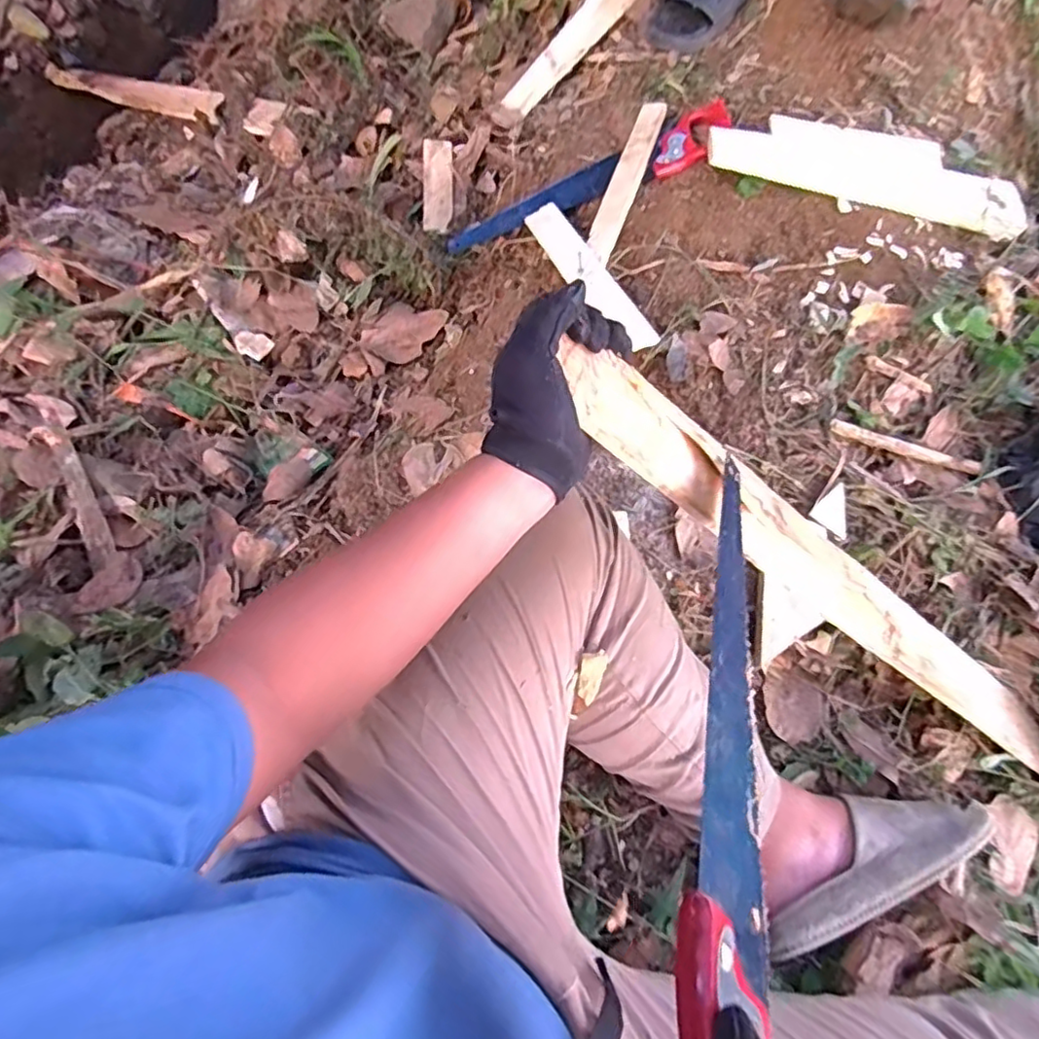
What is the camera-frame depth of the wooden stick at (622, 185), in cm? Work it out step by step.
Opposite edges: (660, 102), (595, 256)
Physical span across the line of sight ≈ 24.2 cm
Span in the image = √((660 − 595)² + (256 − 102)²) = 167 px
Focal length ≈ 630 px
Distance = focal length × physical span / span in the image = 630 × 24.2 / 167 = 91.3 cm
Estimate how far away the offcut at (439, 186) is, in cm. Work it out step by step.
Opposite edges: (438, 140), (437, 232)
Physical span across the line of sight ≈ 16.4 cm
Span in the image = √((438 − 437)² + (232 − 140)²) = 92 px
Distance = focal length × physical span / span in the image = 630 × 16.4 / 92 = 112.3 cm
